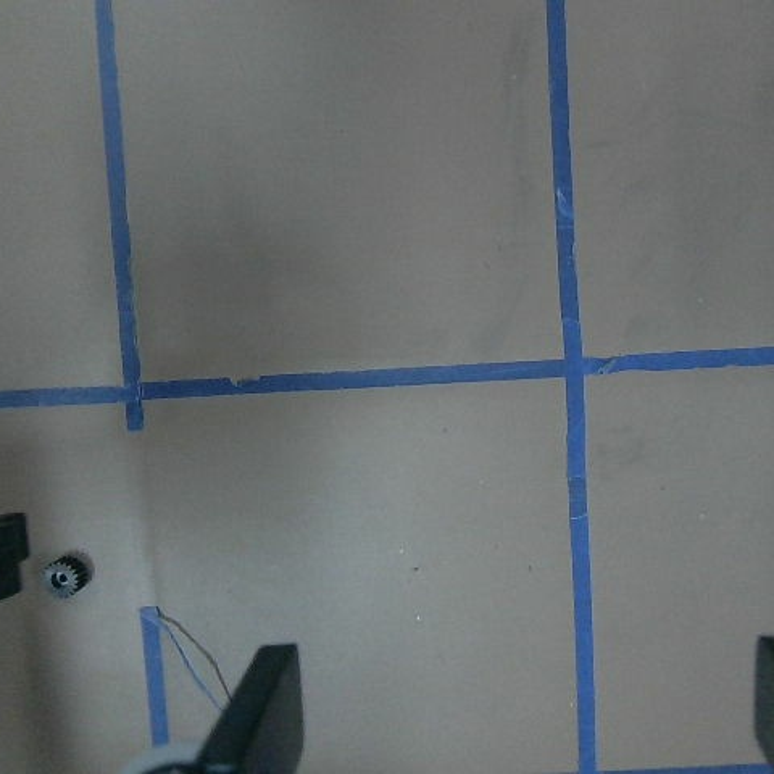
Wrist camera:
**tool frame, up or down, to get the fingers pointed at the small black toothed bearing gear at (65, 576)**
Down.

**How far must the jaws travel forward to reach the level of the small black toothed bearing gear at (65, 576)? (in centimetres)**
About 26 cm.

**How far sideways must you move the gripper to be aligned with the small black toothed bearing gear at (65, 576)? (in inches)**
10 in to the left.

